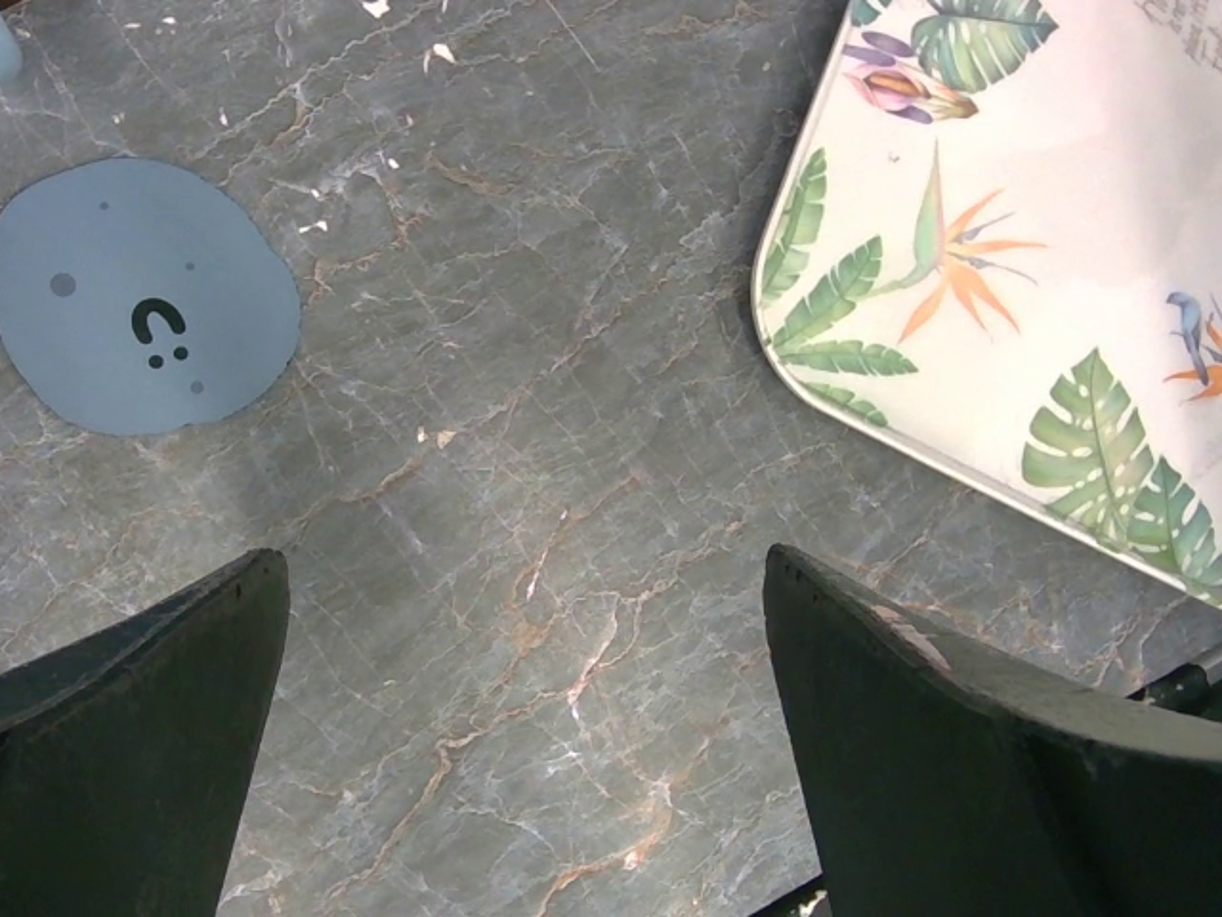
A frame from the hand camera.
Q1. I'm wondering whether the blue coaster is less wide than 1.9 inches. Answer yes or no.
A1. No.

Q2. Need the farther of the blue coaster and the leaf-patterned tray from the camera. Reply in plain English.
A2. the leaf-patterned tray

